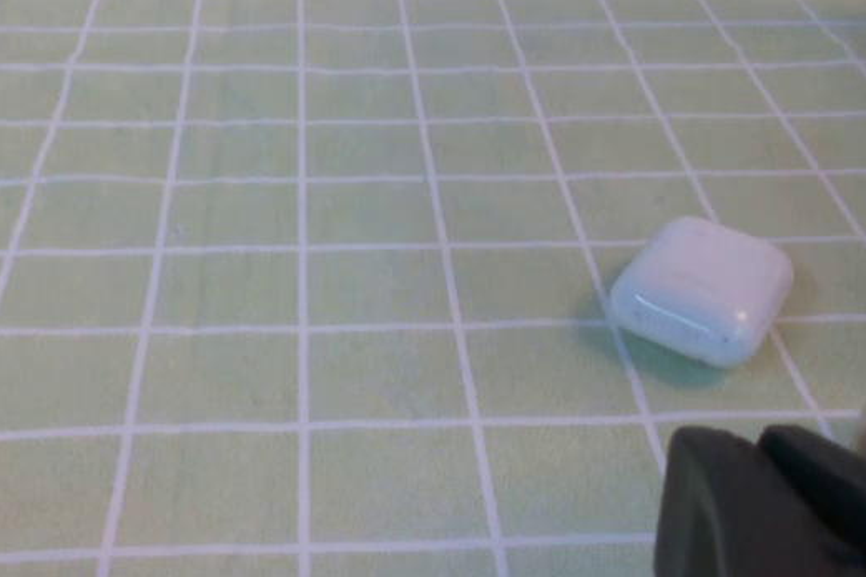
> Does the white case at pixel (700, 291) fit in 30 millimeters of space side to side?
No.
